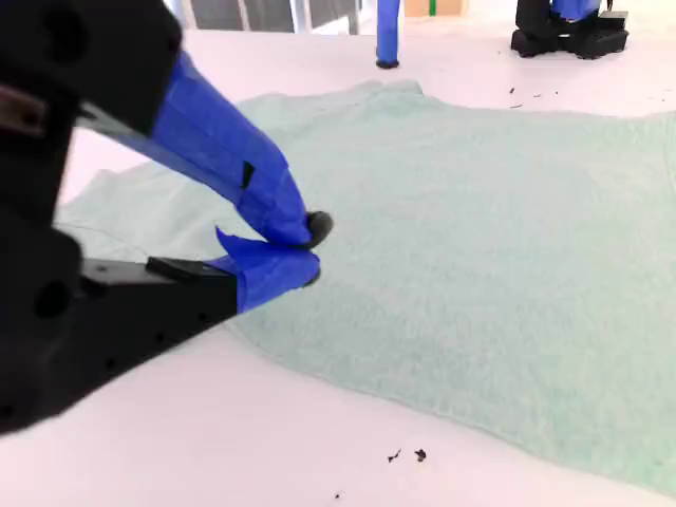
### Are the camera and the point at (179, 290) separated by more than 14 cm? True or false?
False

